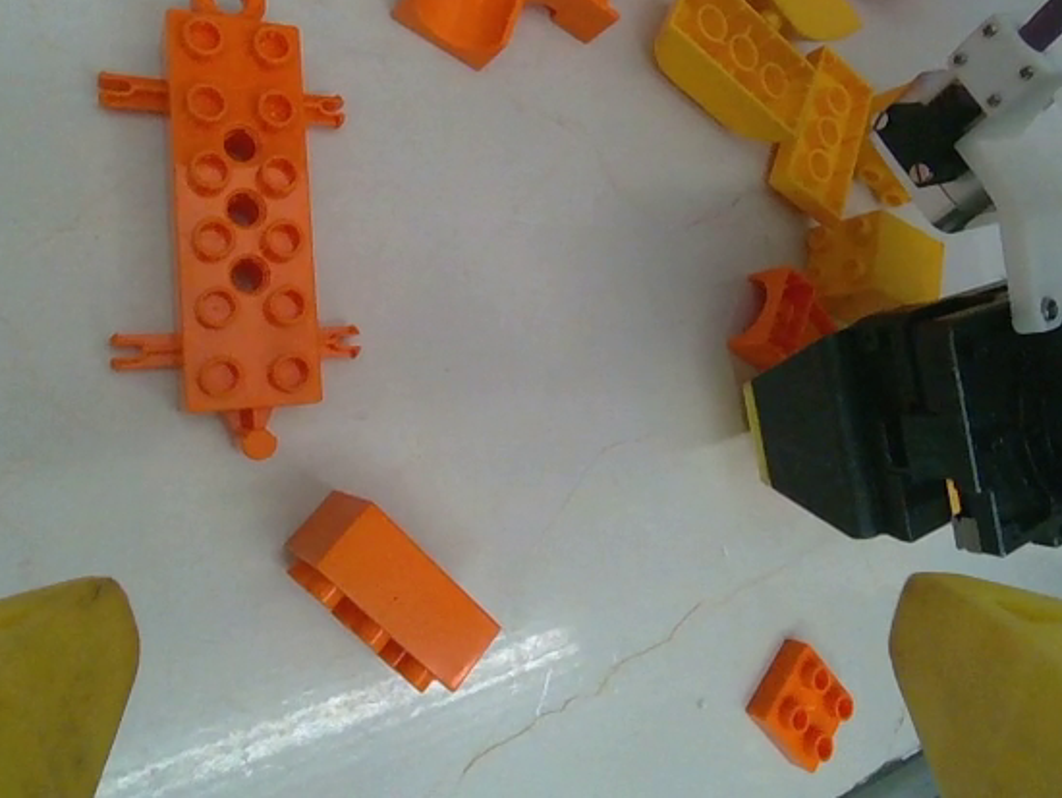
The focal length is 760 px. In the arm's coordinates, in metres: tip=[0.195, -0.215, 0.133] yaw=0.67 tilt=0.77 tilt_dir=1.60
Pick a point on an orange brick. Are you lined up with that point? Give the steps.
Orange brick: pixel (392, 590)
Where the gripper would land, going straight down: (298, 534)
Offset right in the image ≈ 0.019 m
Offset up in the image ≈ -0.013 m
Image right, in the arm's axes = (cos(yaw), sin(yaw)) = (cos(0.67), sin(0.67)) = (0.784, 0.621)
Image up, in the arm's axes = (-sin(yaw), cos(yaw)) = (-0.621, 0.784)
Move = offset right × image right + offset up × image up = 0.019 × (0.784, 0.621) + (-0.013) × (-0.621, 0.784) = (0.023, 0.002) m
Goal = tip + move = (0.195, -0.215) + (0.023, 0.002) = (0.218, -0.213) m
Length of the move = √(0.023² + 0.002²) = 0.023 m
Lined up (within 0.02 m)? 0.023 ≥ 0.02, so no
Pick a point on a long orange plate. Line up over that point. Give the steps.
Long orange plate: pixel (238, 219)
Where the gripper would land, going straight down: (298, 534)
Offset right in the image ≈ -0.016 m
Offset up in the image ≈ 0.076 m
Image right, in the arm's axes = (cos(yaw), sin(yaw)) = (cos(0.67), sin(0.67)) = (0.784, 0.621)
Image up, in the arm's axes = (-sin(yaw), cos(yaw)) = (-0.621, 0.784)
Move = offset right × image right + offset up × image up = -0.016 × (0.784, 0.621) + 0.076 × (-0.621, 0.784) = (-0.060, 0.050) m
Goal = tip + move = (0.195, -0.215) + (-0.060, 0.050) = (0.135, -0.165) m
Length of the move = √((-0.060)² + 0.050²) = 0.078 m
Already lined up (within 0.02 m)? 0.078 ≥ 0.02, so no
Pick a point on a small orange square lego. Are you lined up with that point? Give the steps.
Small orange square lego: pixel (800, 704)
Where the gripper would land, going straight down: (298, 534)
Offset right in the image ≈ 0.177 m
Offset up in the image ≈ -0.070 m
Image right, in the arm's axes = (cos(yaw), sin(yaw)) = (cos(0.67), sin(0.67)) = (0.784, 0.621)
Image up, in the arm's axes = (-sin(yaw), cos(yaw)) = (-0.621, 0.784)
Move = offset right × image right + offset up × image up = 0.177 × (0.784, 0.621) + (-0.070) × (-0.621, 0.784) = (0.182, 0.055) m
Goal = tip + move = (0.195, -0.215) + (0.182, 0.055) = (0.377, -0.160) m
Length of the move = √(0.182² + 0.055²) = 0.190 m
Lined up (within 0.02 m)? 0.190 ≥ 0.02, so no
